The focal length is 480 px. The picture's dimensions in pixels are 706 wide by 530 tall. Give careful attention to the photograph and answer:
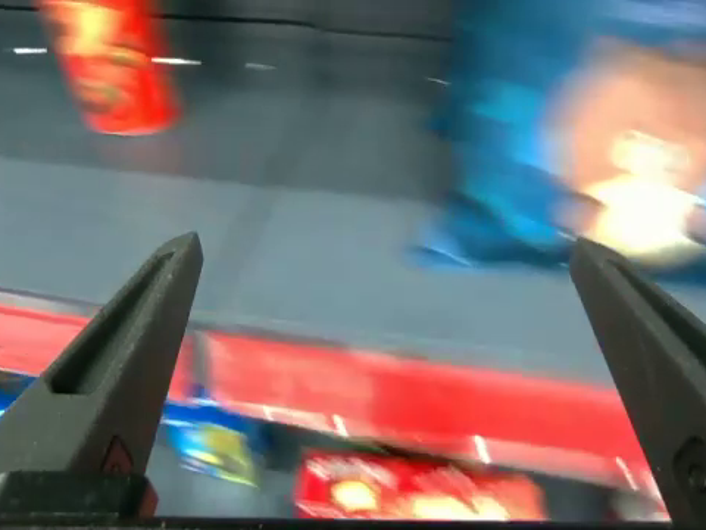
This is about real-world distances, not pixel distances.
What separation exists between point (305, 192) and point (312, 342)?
13.2cm

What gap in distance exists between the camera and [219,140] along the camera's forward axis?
0.396 meters

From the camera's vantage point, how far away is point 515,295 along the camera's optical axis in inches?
10.67

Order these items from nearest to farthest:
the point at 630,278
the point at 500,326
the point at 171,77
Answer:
the point at 630,278, the point at 500,326, the point at 171,77

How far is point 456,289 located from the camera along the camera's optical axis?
275 mm

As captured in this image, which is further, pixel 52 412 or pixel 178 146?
pixel 178 146

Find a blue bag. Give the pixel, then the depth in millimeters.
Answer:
[621,162], 254 millimeters

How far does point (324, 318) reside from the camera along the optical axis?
10.21 inches

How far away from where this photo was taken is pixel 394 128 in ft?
1.354

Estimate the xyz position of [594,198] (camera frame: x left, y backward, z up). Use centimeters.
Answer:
(-13.3, -26.1, 3.7)

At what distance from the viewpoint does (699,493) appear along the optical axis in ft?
0.257

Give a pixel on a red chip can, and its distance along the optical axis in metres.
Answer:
(106, 66), 0.363 metres

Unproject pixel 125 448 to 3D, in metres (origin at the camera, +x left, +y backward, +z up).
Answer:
(0.039, -0.081, -0.031)

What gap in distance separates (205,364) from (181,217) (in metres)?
0.111

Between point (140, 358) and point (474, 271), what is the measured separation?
227 millimetres

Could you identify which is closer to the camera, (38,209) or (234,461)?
(38,209)

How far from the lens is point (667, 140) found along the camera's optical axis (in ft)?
0.832

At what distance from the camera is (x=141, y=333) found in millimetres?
90

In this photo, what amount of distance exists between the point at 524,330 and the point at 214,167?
0.253 m
